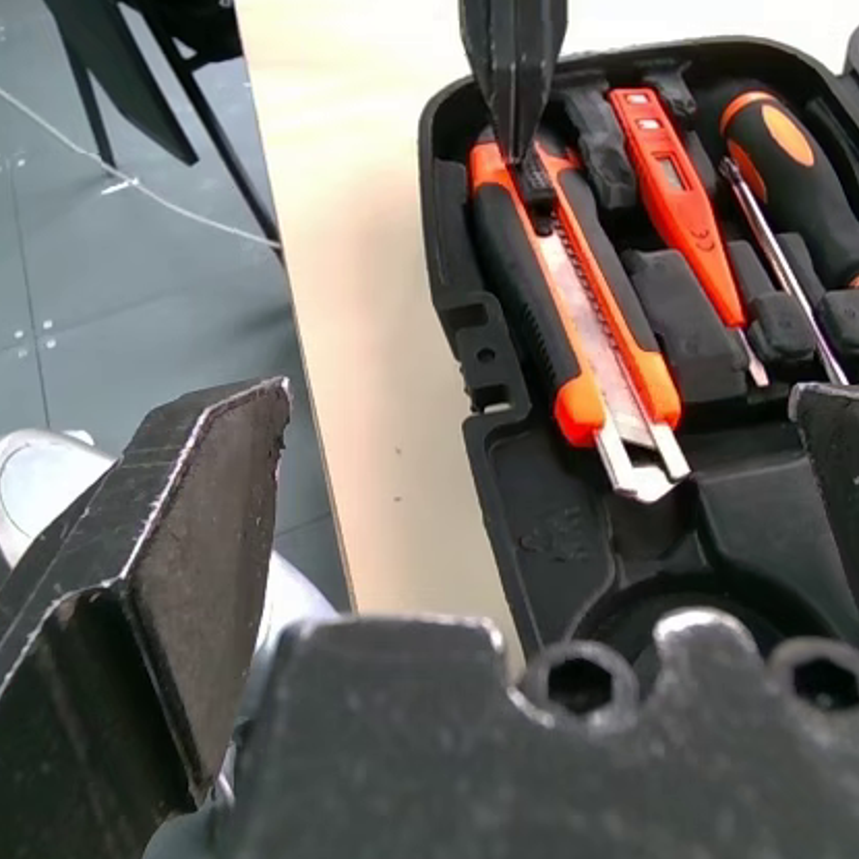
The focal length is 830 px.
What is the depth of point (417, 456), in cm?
22.4
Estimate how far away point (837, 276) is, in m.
0.23
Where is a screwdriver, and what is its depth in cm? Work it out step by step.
Location: (675, 197)
Opposite edges: (670, 245), (718, 226)
Size in the image = sqrt((718 - 670)**2 + (245 - 226)**2) = 52 px
True size ~ 1.5 cm
Depth = focal length * true size / size in the image = 830 * 1.5 / 52 = 23.9 cm
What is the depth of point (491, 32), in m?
0.24
